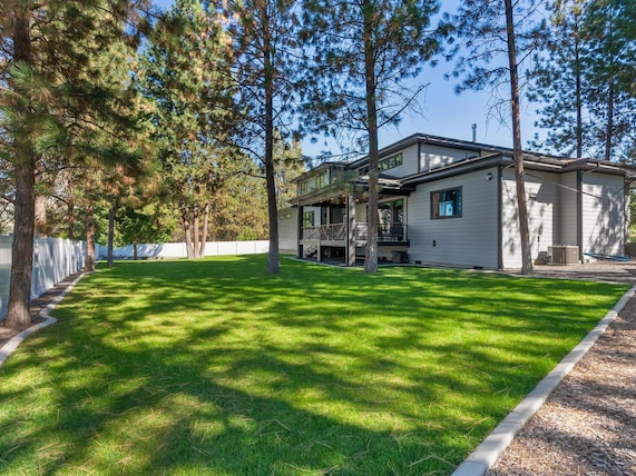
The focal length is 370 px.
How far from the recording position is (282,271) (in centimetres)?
1285

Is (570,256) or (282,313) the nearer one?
(282,313)

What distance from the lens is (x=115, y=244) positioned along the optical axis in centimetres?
3033

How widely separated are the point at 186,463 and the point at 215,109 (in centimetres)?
1191

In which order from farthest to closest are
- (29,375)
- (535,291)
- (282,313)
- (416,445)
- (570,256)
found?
1. (570,256)
2. (535,291)
3. (282,313)
4. (29,375)
5. (416,445)

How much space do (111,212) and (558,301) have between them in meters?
17.0

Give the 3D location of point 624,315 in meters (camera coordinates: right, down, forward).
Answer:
(4.45, 1.12, 5.32)

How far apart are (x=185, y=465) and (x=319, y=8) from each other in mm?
11113

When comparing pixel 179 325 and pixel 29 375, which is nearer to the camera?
pixel 29 375

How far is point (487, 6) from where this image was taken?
1027 centimetres

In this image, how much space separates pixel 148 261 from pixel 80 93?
68.2 ft

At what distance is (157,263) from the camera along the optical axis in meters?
21.7

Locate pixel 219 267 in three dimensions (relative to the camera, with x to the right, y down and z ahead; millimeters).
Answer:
(-4270, 1285, 15938)

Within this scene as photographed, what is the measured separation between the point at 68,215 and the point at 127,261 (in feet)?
35.9

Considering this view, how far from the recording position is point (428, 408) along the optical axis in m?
2.73

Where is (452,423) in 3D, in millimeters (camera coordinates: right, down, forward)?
(931, 1282, 2533)

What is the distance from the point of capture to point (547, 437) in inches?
94.7

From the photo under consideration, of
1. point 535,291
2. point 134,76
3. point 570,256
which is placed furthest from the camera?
point 134,76

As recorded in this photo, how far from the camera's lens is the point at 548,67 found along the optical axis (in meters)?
14.1

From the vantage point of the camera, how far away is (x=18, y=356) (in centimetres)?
396

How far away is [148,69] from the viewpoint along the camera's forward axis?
2283cm

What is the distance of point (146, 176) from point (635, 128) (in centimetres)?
2209
